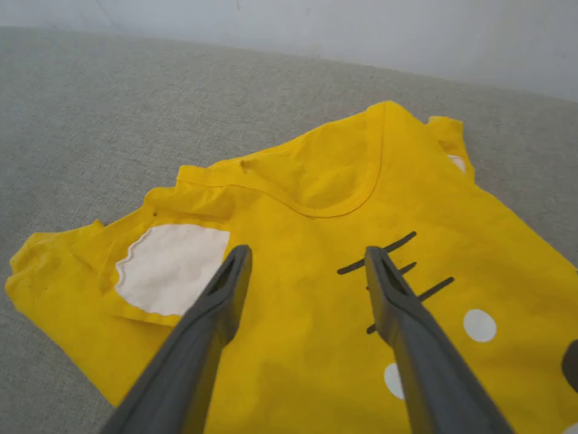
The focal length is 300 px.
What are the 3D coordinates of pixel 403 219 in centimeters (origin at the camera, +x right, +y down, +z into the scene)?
(7.8, 0.2, 20.1)

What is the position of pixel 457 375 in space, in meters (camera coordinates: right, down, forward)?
(0.035, 0.033, 0.059)

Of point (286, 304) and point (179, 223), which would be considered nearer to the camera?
point (286, 304)

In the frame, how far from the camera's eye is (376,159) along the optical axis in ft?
0.709

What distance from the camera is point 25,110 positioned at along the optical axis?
306 millimetres

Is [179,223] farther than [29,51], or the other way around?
[29,51]

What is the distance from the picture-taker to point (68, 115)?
294 millimetres

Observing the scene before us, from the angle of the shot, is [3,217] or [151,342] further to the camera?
[3,217]

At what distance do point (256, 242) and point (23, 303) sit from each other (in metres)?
0.145

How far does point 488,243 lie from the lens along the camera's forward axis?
17.7 cm

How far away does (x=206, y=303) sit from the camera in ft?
0.265

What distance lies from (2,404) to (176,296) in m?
0.121

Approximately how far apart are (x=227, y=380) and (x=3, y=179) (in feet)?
0.836

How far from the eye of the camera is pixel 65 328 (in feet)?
0.584

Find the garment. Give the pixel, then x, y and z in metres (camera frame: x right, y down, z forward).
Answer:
(310,198), at (0.015, -0.013, 0.213)

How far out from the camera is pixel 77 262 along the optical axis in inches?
7.73

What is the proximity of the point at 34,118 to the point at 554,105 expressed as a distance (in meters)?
0.511

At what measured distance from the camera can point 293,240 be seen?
19.7 centimetres
